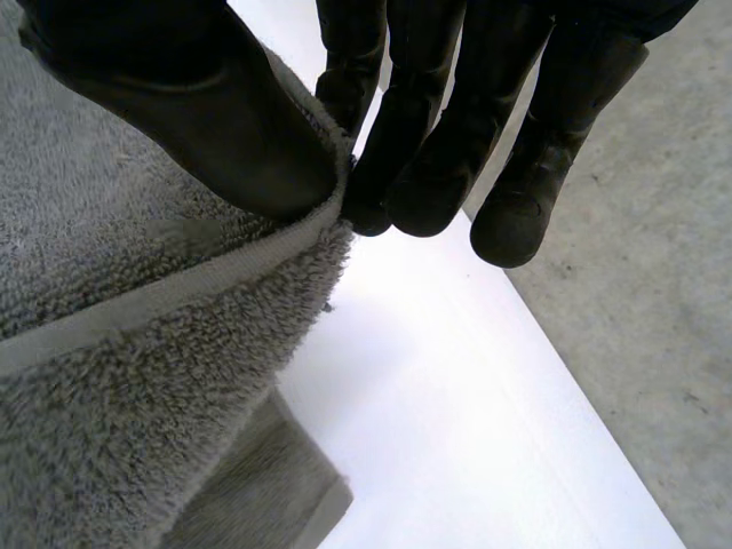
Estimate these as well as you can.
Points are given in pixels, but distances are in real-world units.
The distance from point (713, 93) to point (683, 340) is 27 centimeters.
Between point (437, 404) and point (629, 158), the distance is 37 centimeters.
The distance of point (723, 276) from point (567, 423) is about 24 centimeters.
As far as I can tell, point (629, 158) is 53 centimeters from the camera.
